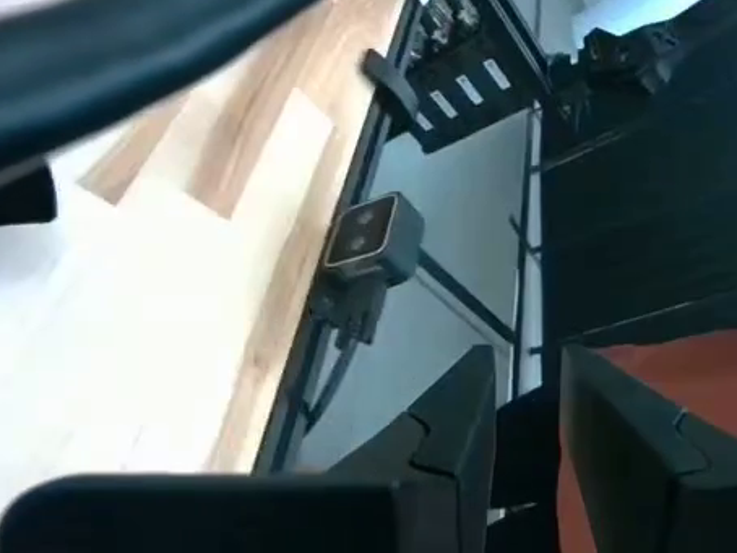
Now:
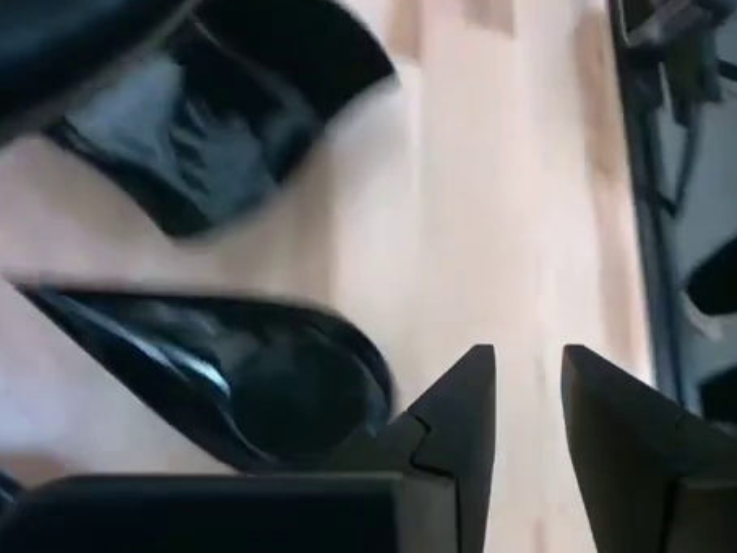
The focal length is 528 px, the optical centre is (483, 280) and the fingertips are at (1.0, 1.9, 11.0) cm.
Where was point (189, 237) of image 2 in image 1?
out of view
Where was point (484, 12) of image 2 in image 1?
[208, 192]
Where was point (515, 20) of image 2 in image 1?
[235, 208]
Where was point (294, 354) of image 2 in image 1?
out of view
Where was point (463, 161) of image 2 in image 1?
[111, 303]
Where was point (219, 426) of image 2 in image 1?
out of view
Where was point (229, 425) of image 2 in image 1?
out of view
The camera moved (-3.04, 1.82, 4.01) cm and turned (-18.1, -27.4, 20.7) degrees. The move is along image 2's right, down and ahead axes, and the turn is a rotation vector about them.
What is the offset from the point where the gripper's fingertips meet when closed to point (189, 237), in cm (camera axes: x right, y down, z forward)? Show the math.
Match in image 1: out of view, so can't triangulate
Depth ≈ 15.5 cm
Right of the camera = (x − centre x) × depth / focal length = (189 − 483) × 15.5 / 528 = -8.6 cm
Down from the camera = (y − centre y) × depth / focal length = (237 − 280) × 15.5 / 528 = -1.3 cm
Offset = (right, down, depth) − fingertips = (-8.6, -1.3, 15.5) − (1.0, 1.9, 11.0) = (-9.6, -3.2, 4.5) cm
Would the fingertips close on that exact spot? no
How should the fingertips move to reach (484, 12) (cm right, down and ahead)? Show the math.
Match in image 1: (208, 192)
Lens distortion: small
Corrected for the turn = (208, 192) rotated by (18.1, 27.4, -20.7) degrees = (428, 88)
Parallax in y = 88 − 12 = 76 px
Pixels from centre = 88 − 280 = -192 px
Depth = (focal length × move down − pixels from centre × move ahead) / parallax = (528 × 1.82 − (-192) × 4.01) / 76 = (960.96 − (-769.92)) / 76 = 1730.88 / 76 = 22.8 cm
Right of the camera = (x − centre x) × depth / focal length = (484 − 483) × 22.8 / 528 = 0.0 cm
Down from the camera = (y − centre y) × depth / focal length = (12 − 280) × 22.8 / 528 = -11.6 cm
Offset = (right, down, depth) − fingertips = (0.0, -11.6, 22.8) − (1.0, 1.9, 11.0) = (-1.0, -13.5, 11.8) cm
Would the fingertips close on that exact spot? no
